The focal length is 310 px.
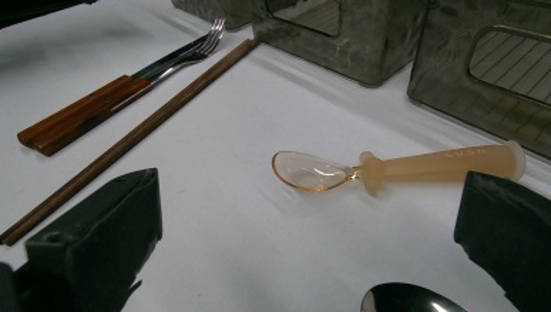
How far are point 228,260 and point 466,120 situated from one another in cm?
16.5

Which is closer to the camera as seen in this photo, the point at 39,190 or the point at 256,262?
the point at 256,262

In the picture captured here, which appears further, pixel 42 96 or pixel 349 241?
pixel 42 96

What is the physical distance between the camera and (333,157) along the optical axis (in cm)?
19.0

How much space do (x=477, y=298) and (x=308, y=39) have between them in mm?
207

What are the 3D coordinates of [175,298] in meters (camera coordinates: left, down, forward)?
(0.046, 0.065, 0.142)

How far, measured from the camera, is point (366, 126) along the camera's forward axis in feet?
0.67

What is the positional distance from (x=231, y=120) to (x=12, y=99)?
23.3 cm

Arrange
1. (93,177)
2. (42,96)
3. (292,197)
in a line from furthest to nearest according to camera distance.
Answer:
(42,96)
(93,177)
(292,197)

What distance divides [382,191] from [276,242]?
63 mm

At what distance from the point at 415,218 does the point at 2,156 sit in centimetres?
29.2

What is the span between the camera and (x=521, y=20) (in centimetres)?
14.4

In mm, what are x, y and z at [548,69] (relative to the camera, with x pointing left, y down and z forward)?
(-196, -62, 219)

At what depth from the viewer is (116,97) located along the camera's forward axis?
25.5 centimetres

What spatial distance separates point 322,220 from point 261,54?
186 mm

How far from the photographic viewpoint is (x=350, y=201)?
166 millimetres

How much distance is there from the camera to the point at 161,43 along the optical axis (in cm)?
33.9

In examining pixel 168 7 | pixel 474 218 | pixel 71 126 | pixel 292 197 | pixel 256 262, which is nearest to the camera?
pixel 474 218

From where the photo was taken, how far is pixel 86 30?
0.40 m

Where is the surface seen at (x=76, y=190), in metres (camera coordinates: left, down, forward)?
(0.127, 0.022, 0.197)

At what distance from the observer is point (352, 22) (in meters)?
0.21

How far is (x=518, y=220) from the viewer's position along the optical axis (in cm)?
6.6

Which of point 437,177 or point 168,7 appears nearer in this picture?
point 437,177
